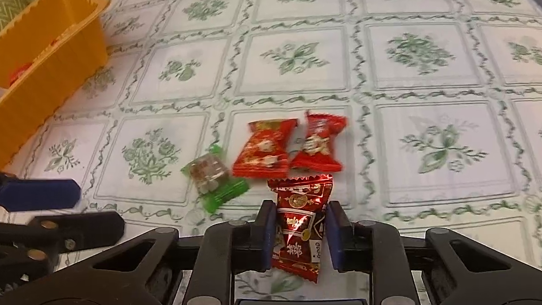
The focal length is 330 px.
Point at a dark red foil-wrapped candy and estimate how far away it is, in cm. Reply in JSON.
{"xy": [299, 224], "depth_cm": 13.3}
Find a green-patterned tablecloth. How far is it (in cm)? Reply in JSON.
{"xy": [434, 53], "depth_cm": 24.1}
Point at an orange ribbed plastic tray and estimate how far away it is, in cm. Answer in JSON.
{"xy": [43, 71], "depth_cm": 23.2}
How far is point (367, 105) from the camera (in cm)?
22.1
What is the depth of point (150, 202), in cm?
19.9
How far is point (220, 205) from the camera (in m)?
0.19
